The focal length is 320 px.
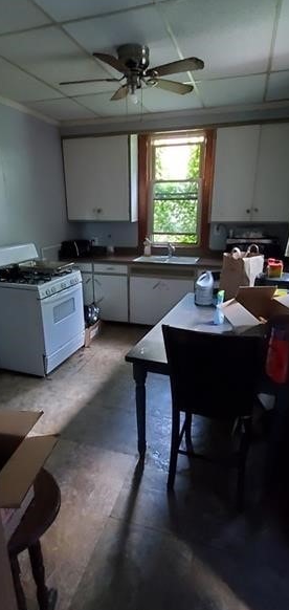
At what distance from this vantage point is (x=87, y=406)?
249 centimetres

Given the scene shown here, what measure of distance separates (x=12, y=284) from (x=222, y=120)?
2812 mm

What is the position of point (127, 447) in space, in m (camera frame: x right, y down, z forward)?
(-0.11, 0.92, 2.06)

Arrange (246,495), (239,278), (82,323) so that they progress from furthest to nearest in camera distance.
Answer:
(82,323), (239,278), (246,495)

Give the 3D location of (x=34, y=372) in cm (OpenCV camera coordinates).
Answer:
(-103, 63, 293)

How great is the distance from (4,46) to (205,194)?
2.50 meters

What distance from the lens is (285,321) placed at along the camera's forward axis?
1493 mm

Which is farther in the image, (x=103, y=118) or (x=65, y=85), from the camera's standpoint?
(x=103, y=118)

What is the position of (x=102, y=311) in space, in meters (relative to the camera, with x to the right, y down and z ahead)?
(-0.55, 0.09, 4.07)

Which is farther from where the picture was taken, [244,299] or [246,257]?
[246,257]

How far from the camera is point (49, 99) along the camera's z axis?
3.07 m

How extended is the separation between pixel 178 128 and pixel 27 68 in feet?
6.02

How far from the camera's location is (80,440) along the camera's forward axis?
2113 mm

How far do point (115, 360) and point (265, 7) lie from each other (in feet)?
9.16

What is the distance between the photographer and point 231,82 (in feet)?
9.10

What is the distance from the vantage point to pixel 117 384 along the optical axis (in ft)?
9.23

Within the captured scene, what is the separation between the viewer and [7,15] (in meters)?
1.73

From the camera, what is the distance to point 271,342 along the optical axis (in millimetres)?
1467

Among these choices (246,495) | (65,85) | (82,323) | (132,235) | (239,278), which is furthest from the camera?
(132,235)

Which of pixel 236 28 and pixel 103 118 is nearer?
pixel 236 28

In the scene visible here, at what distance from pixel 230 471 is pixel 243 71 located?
289 centimetres

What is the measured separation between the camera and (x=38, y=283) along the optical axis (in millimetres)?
2812

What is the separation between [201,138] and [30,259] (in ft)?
7.93
